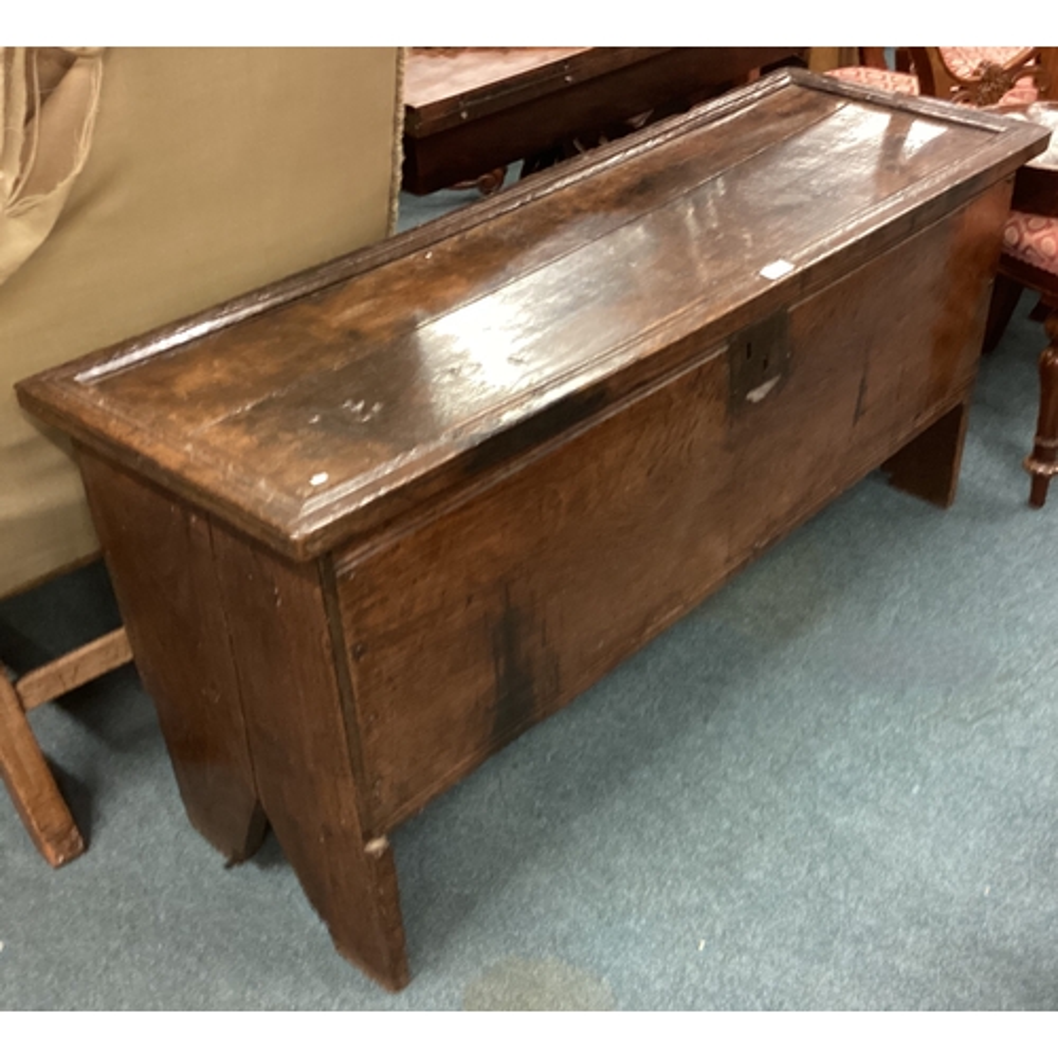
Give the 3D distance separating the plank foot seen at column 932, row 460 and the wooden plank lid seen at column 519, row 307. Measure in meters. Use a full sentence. The actual distance between the plank foot seen at column 932, row 460 and the wooden plank lid seen at column 519, row 307 is close to 0.866 m.
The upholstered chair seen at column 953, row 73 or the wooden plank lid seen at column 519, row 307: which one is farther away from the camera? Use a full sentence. Of the upholstered chair seen at column 953, row 73 and the wooden plank lid seen at column 519, row 307, the camera is farther from the upholstered chair.
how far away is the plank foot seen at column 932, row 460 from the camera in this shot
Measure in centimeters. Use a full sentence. The plank foot seen at column 932, row 460 is at a depth of 259.0 cm.
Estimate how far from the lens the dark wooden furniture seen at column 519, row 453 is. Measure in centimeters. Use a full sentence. The distance between the lens and the dark wooden furniture seen at column 519, row 453 is 180.5 cm.
